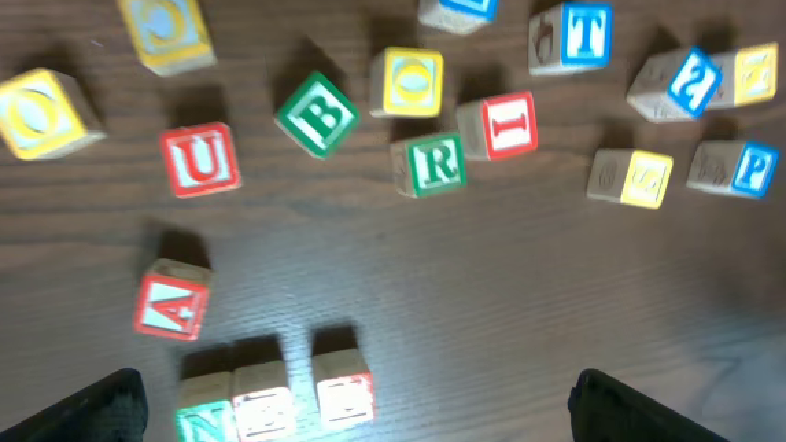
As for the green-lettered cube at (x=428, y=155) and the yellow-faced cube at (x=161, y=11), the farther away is the green-lettered cube.
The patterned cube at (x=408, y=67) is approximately 3 centimetres in width.
